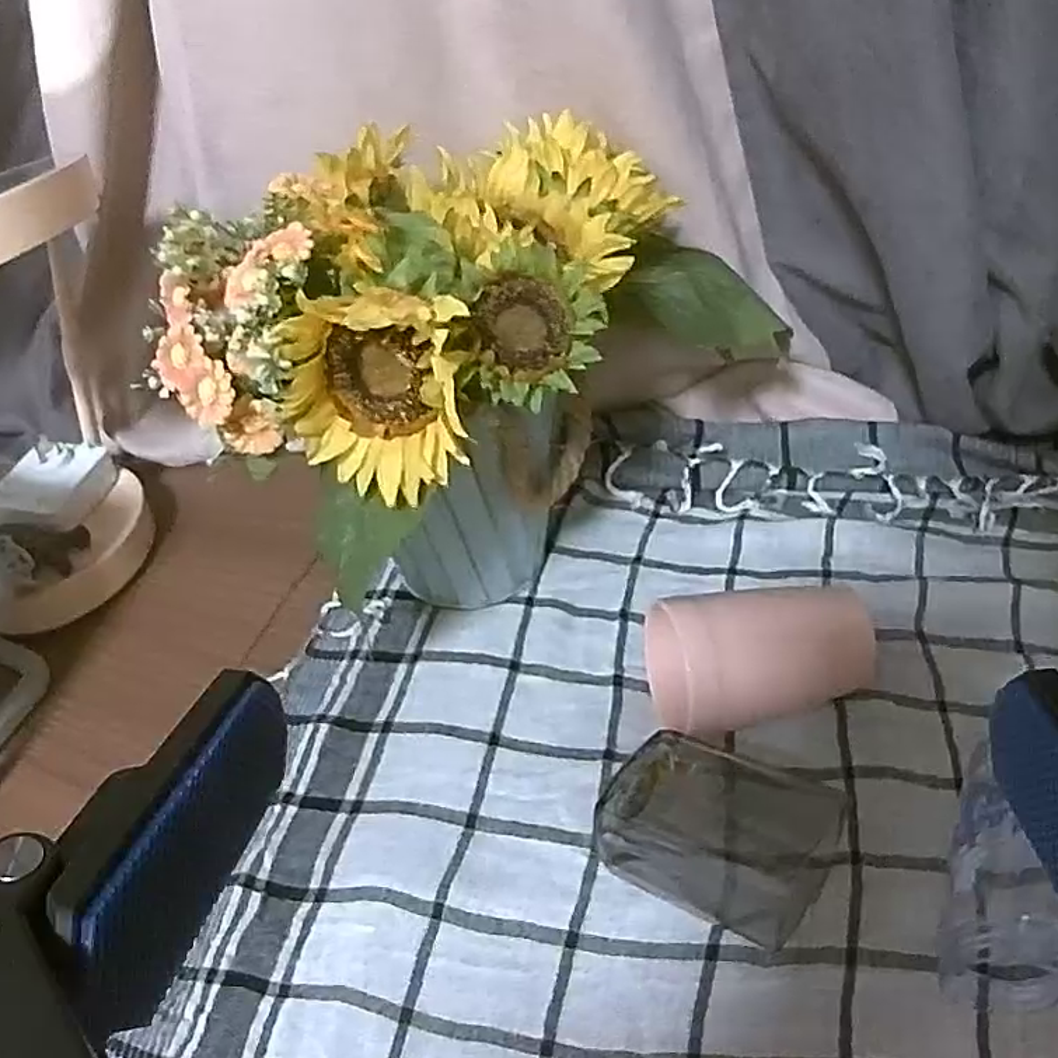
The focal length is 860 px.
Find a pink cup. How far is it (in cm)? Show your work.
Location: (729, 659)
Opposite edges: (755, 589), (766, 718)
Size in the image = √((766 - 755)² + (718 - 589)²) = 129 px
True size ≈ 6.6 cm
Depth = focal length × true size / size in the image = 860 × 6.6 / 129 = 44.0 cm
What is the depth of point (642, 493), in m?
0.594
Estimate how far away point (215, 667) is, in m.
0.464
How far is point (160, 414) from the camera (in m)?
0.672
